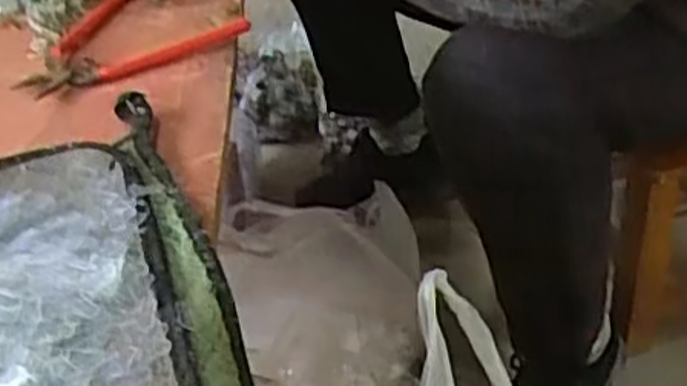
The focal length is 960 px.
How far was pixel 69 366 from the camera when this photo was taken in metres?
0.383

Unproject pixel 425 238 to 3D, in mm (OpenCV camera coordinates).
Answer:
(112, 62, 1314)

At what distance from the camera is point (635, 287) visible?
3.505 feet

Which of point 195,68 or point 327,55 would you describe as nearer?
point 195,68

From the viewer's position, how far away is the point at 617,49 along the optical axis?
0.757m

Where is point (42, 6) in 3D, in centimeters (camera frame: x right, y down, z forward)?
(-20.6, -12.7, 64.9)

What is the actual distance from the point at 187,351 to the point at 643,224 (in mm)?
724

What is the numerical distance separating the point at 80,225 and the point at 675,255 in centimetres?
78.0

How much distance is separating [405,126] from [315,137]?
0.263 meters

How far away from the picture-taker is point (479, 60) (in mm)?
695

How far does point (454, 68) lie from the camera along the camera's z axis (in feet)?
2.279

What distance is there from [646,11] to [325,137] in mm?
679

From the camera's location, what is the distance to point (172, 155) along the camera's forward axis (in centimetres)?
51.6

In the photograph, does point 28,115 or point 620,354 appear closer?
point 28,115

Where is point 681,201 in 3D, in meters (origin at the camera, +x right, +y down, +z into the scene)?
(0.352, 0.009, 1.003)

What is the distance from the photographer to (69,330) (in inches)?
15.61

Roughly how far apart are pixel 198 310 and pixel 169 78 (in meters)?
0.222

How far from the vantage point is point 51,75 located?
590mm

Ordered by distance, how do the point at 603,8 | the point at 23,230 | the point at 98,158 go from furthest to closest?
1. the point at 603,8
2. the point at 98,158
3. the point at 23,230

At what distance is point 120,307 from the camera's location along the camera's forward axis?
1.339ft

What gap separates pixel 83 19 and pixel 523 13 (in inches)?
12.21

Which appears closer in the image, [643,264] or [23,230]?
[23,230]

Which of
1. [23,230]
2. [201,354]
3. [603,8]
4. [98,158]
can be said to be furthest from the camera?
[603,8]
